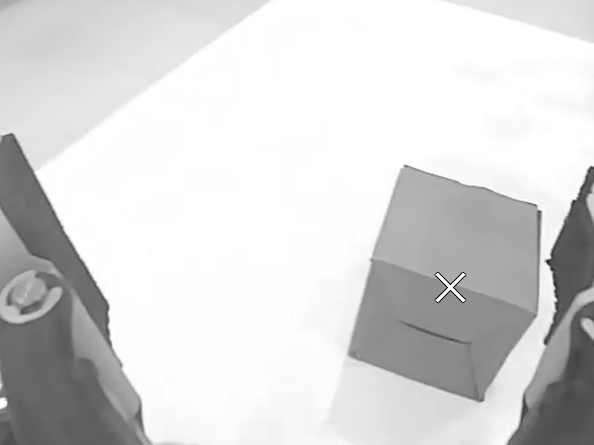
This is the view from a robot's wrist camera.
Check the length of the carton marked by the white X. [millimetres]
Maybe 110 mm.
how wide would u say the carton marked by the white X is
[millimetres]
I'd say 76 mm.
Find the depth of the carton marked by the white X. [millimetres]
I'd estimate 235 mm.
